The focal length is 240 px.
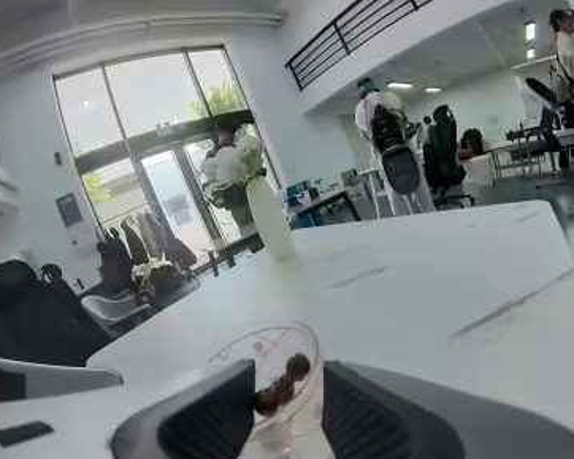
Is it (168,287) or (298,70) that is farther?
(298,70)

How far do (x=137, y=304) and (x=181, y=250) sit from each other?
7.612ft

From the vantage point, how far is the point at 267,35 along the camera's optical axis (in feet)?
16.027

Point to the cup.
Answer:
[270, 443]

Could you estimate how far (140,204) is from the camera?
3.697 m

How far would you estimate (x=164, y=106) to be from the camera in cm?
400.5

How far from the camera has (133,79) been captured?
3.691 m

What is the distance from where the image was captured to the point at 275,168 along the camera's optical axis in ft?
16.182

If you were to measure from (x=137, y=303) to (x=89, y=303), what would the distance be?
349 mm

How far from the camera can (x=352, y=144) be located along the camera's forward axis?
5.900 m

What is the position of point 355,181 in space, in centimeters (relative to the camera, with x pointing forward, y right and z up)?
(528.1, 155.2, 110.5)

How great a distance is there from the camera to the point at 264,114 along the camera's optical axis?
15.499 ft

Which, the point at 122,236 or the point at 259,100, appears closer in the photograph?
the point at 122,236

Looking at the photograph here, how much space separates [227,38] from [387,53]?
331.2 centimetres

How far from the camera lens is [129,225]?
3.381 m

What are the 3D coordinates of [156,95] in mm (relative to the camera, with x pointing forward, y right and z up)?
(3930, -2443, 2556)

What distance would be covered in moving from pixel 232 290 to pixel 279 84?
5.598 metres

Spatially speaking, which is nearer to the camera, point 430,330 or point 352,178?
point 430,330
